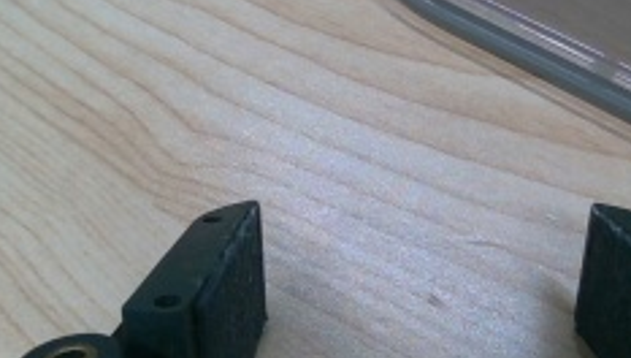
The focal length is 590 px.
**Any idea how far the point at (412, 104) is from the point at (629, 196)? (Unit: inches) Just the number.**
1.9

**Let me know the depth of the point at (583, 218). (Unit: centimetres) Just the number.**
11.2

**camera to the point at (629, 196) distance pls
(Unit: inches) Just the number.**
4.5

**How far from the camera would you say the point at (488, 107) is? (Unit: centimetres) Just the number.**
12.9

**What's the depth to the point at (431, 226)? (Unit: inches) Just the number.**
4.5

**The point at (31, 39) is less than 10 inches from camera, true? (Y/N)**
Y

